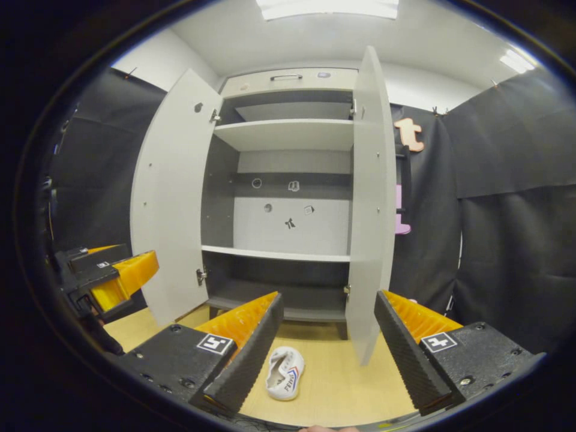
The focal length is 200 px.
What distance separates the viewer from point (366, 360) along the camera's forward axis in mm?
223

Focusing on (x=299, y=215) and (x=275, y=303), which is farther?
(x=299, y=215)

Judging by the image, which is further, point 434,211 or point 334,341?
point 434,211

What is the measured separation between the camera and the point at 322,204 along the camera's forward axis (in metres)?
0.772

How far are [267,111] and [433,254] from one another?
1.222 m

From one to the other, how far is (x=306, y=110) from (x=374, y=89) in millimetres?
490

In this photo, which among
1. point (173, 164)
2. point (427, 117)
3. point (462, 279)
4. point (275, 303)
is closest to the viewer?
point (275, 303)

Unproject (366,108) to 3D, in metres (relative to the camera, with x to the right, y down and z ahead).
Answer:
(0.159, -0.275, 0.336)

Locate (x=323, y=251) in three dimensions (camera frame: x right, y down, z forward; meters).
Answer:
(0.142, 0.167, 0.766)

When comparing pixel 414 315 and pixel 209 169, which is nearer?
pixel 414 315

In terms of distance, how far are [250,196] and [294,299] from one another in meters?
0.512

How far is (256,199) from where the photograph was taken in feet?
2.712

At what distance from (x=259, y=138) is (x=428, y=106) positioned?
1306 mm

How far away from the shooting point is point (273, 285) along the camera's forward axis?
0.716m

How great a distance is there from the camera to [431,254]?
86.3cm

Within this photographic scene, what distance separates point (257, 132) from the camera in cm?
63.1

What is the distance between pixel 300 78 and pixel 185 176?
1.801 ft

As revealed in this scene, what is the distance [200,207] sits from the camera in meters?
0.573

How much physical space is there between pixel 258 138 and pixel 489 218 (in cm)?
118.2

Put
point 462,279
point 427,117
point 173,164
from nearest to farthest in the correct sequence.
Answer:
point 173,164, point 462,279, point 427,117

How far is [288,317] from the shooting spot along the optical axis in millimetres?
474

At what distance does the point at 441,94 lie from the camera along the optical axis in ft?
2.926

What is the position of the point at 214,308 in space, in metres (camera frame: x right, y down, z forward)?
(-0.269, 0.348, 0.555)
